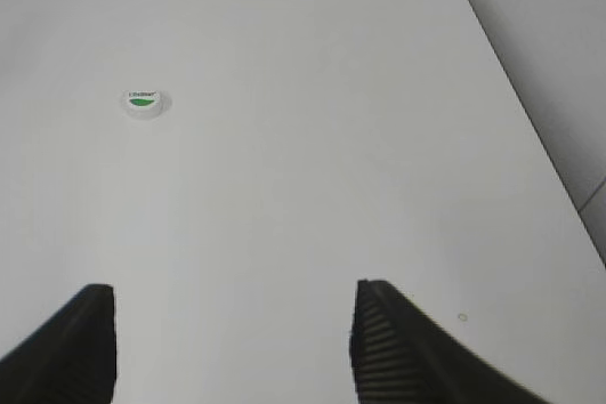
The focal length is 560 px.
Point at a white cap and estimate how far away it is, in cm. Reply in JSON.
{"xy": [143, 104], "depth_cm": 47.9}
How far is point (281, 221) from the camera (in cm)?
42.1
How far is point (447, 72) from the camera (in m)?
0.519
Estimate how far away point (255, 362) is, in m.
0.354
